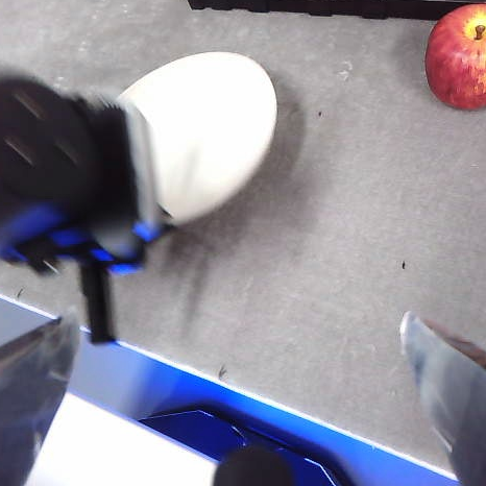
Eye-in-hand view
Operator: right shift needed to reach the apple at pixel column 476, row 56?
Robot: Yes.
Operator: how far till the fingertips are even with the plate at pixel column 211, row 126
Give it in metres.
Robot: The plate at pixel column 211, row 126: 0.354 m.
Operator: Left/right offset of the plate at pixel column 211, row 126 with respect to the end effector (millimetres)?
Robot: 32 mm to the left or so.
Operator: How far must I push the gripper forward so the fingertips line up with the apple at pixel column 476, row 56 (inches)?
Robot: Approximately 9.9 in.
